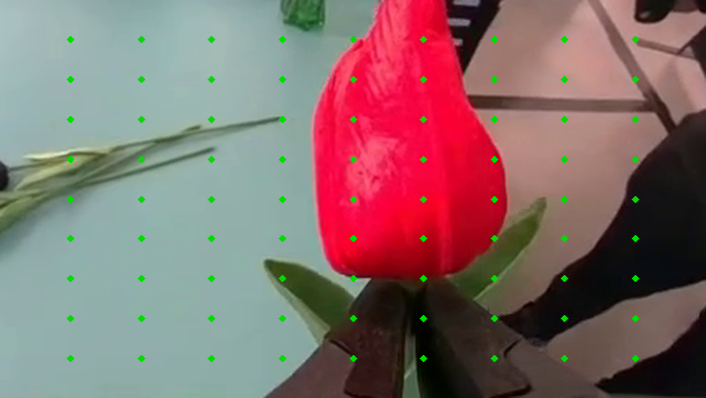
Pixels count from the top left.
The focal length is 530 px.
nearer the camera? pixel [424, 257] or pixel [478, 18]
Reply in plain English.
Pixel [424, 257] is closest.
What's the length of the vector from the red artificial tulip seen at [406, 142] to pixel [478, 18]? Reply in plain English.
Best guess: 907 millimetres.
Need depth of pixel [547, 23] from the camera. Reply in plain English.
It's 2388 millimetres away.
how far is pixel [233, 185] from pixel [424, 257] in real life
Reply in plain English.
About 510 millimetres apart.
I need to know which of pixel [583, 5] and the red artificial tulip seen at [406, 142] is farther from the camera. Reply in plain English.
I think pixel [583, 5].
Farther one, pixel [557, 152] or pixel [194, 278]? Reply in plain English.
Pixel [557, 152] is the more distant one.
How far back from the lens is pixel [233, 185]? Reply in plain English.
581 millimetres from the camera.
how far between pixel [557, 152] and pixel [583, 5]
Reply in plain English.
Roughly 1010 millimetres in a straight line.
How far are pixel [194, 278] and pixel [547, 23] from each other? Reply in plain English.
Roughly 2307 millimetres in a straight line.
